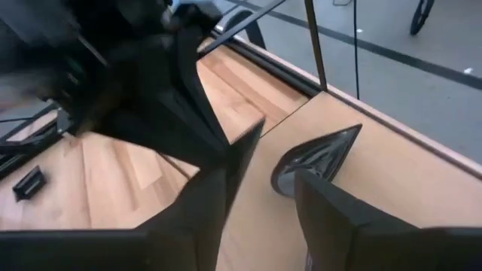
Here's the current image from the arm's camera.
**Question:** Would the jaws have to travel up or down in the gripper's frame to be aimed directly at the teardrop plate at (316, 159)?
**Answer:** down

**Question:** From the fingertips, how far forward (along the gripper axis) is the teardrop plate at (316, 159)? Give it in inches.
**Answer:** 4.7 in

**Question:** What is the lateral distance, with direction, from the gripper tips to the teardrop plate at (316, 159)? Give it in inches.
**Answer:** right 2.5 in

